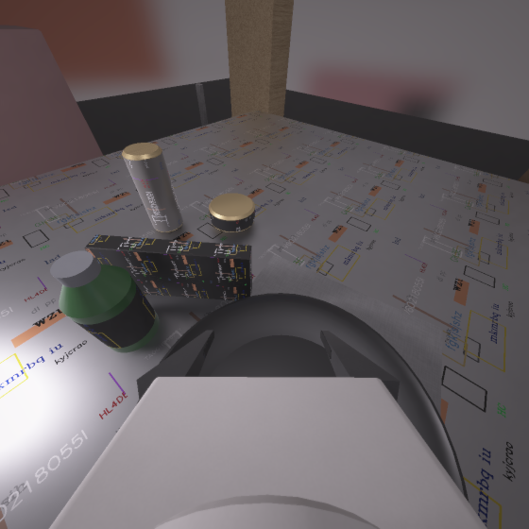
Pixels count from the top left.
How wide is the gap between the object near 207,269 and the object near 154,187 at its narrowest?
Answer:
10.7 centimeters
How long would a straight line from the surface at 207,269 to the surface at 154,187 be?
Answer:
17.1 centimeters
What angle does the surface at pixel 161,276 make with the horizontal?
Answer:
90 degrees
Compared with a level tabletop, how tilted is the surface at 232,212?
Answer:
1 degree
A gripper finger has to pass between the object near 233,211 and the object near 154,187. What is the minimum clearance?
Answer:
5.1 centimeters
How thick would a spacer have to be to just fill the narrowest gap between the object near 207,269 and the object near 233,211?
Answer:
11.9 centimeters
